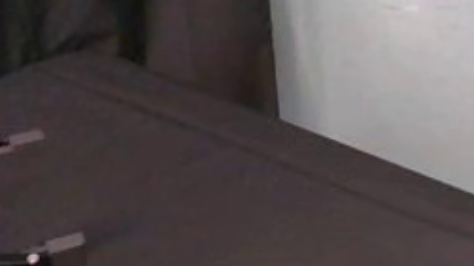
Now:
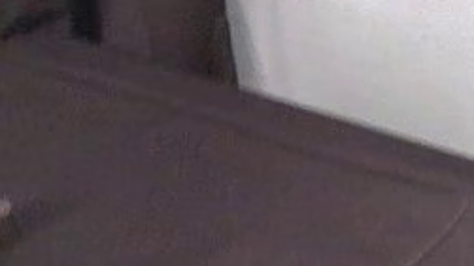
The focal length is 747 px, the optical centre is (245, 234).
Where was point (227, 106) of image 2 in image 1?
[273, 140]
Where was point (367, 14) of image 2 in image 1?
[406, 51]
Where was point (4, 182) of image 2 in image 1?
[58, 201]
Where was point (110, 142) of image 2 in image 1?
[160, 168]
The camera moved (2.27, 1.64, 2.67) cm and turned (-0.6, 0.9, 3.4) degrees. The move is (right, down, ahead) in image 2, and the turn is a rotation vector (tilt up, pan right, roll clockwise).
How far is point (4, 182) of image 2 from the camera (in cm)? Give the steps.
Match in image 1: (58, 201)
Lens distortion: small
With the camera's turn undone = (58, 201) rotated by (0.6, -0.9, -3.4) degrees = (44, 205)
Shift in x = 44 - 4 = 40 px
Pixels from centre = 44 - 245 = -201 px
Depth = (focal length · move right - pixels from centre · move ahead) / shift = (747 · 2.27 - (-201) · 2.67) / 40 = (1695.69 - (-536.67)) / 40 = 2232.36 / 40 = 55.8 cm
